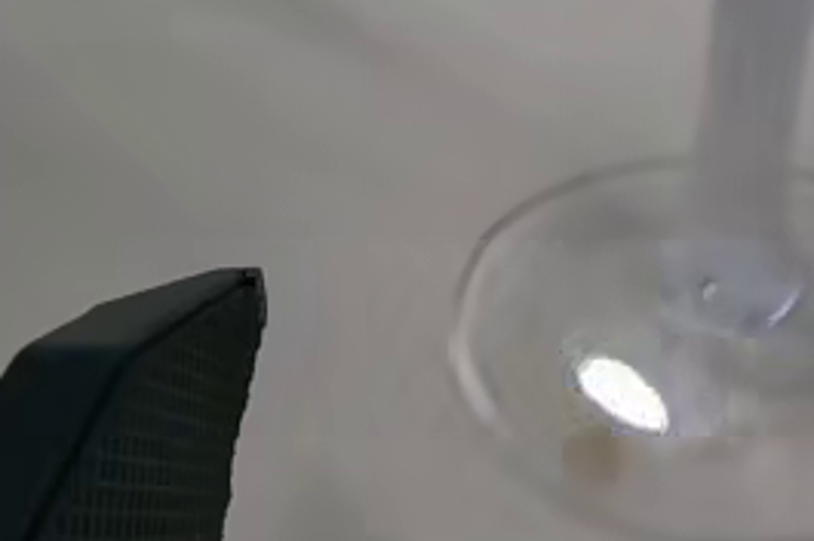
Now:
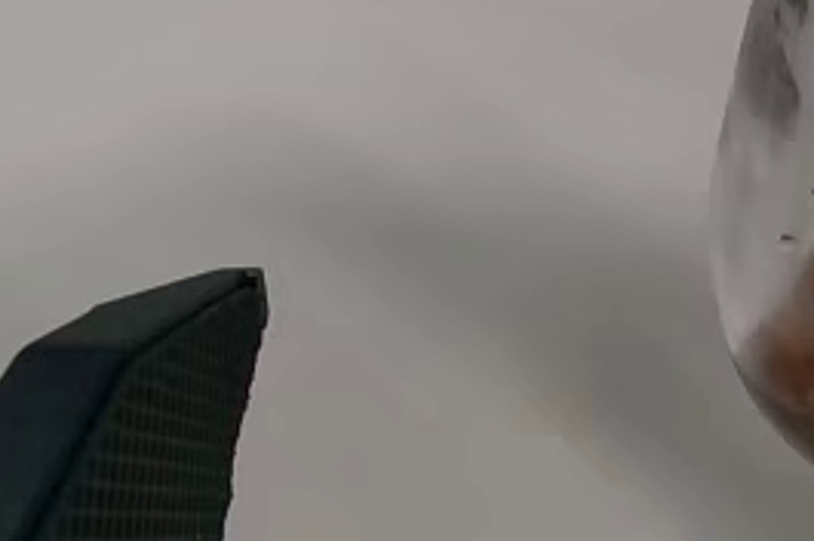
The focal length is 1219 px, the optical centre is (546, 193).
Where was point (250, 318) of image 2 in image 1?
on the gripper
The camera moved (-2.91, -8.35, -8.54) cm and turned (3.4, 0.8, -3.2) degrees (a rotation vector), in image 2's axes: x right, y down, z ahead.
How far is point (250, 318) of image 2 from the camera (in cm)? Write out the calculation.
In image 1: it moves with the camera, so can't triangulate
Depth by eye ≈ 9.9 cm
